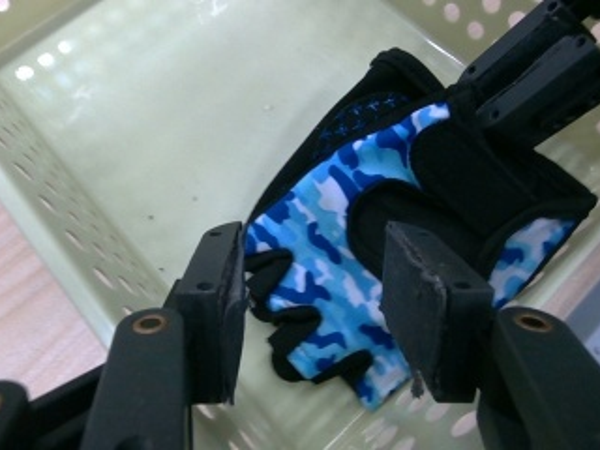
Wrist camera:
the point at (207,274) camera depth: 7.8 cm.
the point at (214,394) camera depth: 7.4 cm.
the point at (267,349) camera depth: 17.4 cm.
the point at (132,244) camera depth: 18.5 cm.
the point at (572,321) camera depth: 10.8 cm.
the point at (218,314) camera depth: 7.2 cm.
